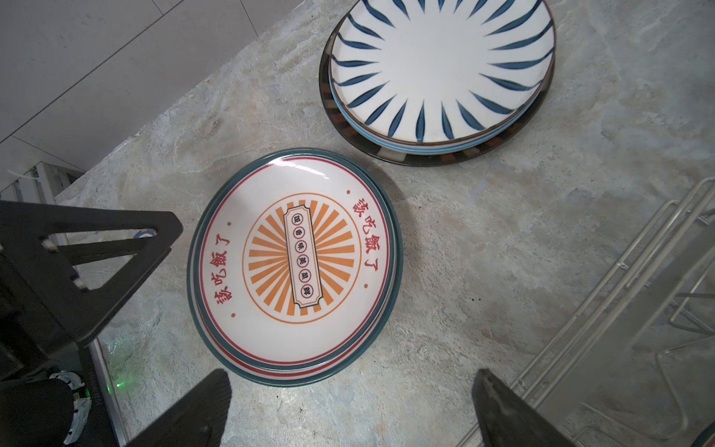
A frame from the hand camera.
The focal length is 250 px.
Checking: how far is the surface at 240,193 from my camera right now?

25.9 cm.

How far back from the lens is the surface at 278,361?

20.6 cm.

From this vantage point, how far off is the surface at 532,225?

22.3 cm.

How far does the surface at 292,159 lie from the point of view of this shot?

25.4 cm.

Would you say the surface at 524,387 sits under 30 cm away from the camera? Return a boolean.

True

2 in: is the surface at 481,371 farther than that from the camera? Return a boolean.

True

